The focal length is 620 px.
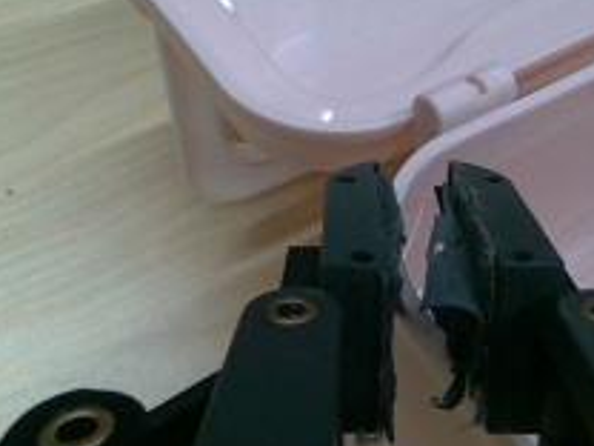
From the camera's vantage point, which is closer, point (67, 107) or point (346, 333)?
point (346, 333)

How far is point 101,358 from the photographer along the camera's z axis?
0.22 m

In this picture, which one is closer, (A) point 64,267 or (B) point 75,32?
(A) point 64,267

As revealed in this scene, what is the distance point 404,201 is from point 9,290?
6.96 inches

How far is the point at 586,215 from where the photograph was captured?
217 mm

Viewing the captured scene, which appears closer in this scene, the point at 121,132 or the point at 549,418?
the point at 549,418

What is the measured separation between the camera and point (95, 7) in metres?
0.31

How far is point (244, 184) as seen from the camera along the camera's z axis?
24.0 cm

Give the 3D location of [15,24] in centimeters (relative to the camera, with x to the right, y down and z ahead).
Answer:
(-13.0, -9.3, 29.7)

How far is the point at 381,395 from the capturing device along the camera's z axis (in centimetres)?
8.0

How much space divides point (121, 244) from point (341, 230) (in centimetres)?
17.1

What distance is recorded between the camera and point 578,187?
0.19m

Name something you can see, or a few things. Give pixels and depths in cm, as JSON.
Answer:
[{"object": "hinge", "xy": [464, 98], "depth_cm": 12.0}]

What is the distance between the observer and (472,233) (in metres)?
0.09

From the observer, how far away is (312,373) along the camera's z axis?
0.06 metres

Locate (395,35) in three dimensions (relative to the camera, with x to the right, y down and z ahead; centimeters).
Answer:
(3.0, -5.6, 18.2)

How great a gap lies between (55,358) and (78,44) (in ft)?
0.49

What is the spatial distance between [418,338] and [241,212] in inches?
6.69
